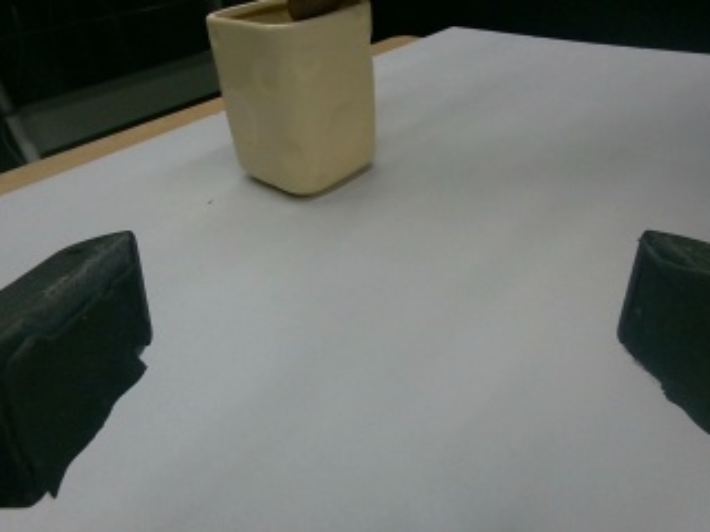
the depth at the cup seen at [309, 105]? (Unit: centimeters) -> Roughly 28.3 centimeters.
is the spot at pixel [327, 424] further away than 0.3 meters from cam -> Nope.
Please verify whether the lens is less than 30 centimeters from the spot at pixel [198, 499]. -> Yep.
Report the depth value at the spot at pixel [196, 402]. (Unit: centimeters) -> Roughly 20.0 centimeters.
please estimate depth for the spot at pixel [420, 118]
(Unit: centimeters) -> Roughly 43.4 centimeters.
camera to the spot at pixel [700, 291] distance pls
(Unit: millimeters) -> Roughly 69 millimeters.
